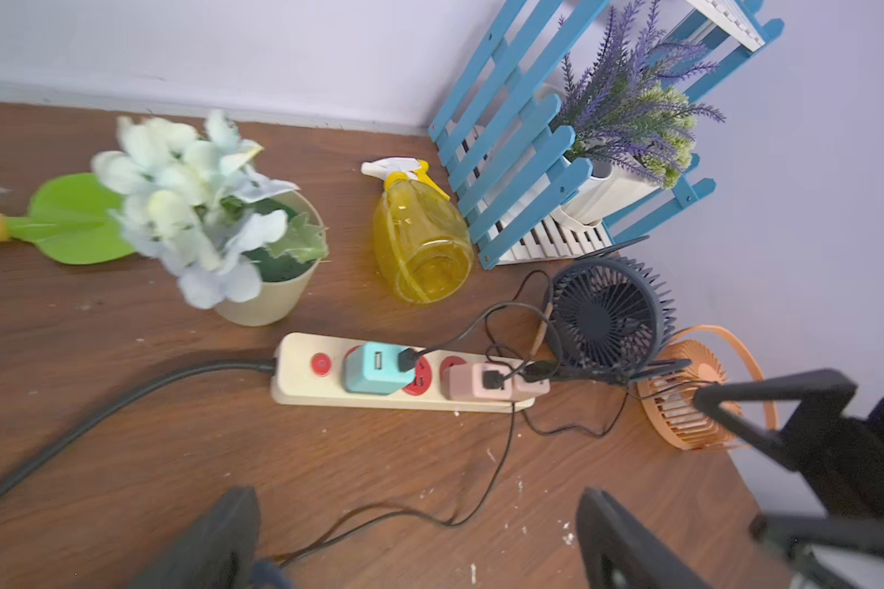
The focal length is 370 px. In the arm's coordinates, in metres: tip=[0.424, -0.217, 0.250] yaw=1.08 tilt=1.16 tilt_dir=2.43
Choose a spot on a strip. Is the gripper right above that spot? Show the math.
Strip: at (296, 384)
Spot straight below the gripper: (270, 540)
Error right in the image ≈ -0.007 m (measured in the arm's xy plane; from this camera angle, the point appears right of the landing spot)
Error up in the image ≈ 0.088 m
Image right, in the arm's axes = (cos(yaw), sin(yaw)) = (cos(1.08), sin(1.08)) = (0.471, 0.882)
Image up, in the arm's axes = (-sin(yaw), cos(yaw)) = (-0.882, 0.471)
Move = error right · image right + error up · image up = -0.007 · (0.471, 0.882) + 0.088 · (-0.882, 0.471) = (-0.081, 0.035) m
Goal = tip + move = (0.424, -0.217) + (-0.081, 0.035) = (0.343, -0.182) m
Distance to move = √((-0.081)² + 0.035²) = 0.088 m
Lined up (within 0.02 m)? 0.088 ≥ 0.02, so no
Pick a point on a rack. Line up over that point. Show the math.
Rack: at (515, 114)
Spot straight below the gripper: (270, 540)
Error right in the image ≈ 0.155 m
Error up in the image ≈ 0.363 m
Image right, in the arm's axes = (cos(yaw), sin(yaw)) = (cos(1.08), sin(1.08)) = (0.471, 0.882)
Image up, in the arm's axes = (-sin(yaw), cos(yaw)) = (-0.882, 0.471)
Move = error right · image right + error up · image up = 0.155 · (0.471, 0.882) + 0.363 · (-0.882, 0.471) = (-0.247, 0.308) m
Goal = tip + move = (0.424, -0.217) + (-0.247, 0.308) = (0.177, 0.091) m
Distance to move = √((-0.247)² + 0.308²) = 0.395 m
Lined up already (within 0.02 m)? 0.395 ≥ 0.02, so no
